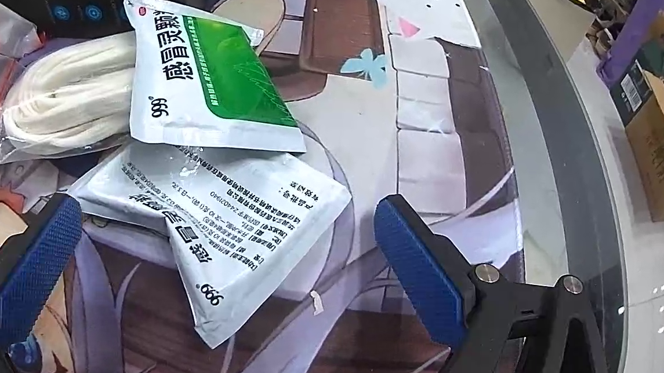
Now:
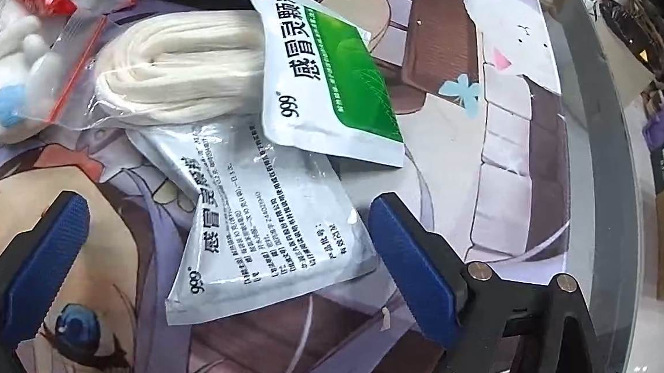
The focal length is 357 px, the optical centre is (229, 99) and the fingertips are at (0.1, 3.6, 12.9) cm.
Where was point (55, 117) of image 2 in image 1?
out of view
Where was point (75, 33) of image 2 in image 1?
out of view
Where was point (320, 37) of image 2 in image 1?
[197, 41]
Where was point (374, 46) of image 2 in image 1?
[269, 41]
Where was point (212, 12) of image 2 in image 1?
[103, 38]
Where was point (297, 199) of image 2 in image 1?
[208, 198]
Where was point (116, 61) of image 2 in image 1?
[19, 97]
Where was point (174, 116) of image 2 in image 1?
[74, 140]
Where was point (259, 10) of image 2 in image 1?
[135, 25]
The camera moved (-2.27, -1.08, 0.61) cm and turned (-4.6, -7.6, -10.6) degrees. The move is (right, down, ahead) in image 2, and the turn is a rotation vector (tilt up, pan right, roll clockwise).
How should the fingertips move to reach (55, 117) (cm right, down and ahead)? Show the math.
In image 1: out of view, so can't triangulate
Estimated depth ≈ 12.1 cm
Right of the camera ≈ -6.5 cm
Down from the camera ≈ 0.7 cm
Offset = (right, down, depth) - fingertips = (-6.5, 0.7, 12.1) - (0.1, 3.6, 12.9) = (-6.6, -2.9, -0.8) cm
Between the fingers? no
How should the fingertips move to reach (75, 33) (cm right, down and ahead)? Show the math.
In image 1: out of view, so can't triangulate
Estimated depth ≈ 14.5 cm
Right of the camera ≈ -6.8 cm
Down from the camera ≈ -2.9 cm
Offset = (right, down, depth) - fingertips = (-6.8, -2.9, 14.5) - (0.1, 3.6, 12.9) = (-6.9, -6.5, 1.6) cm
Between the fingers? no
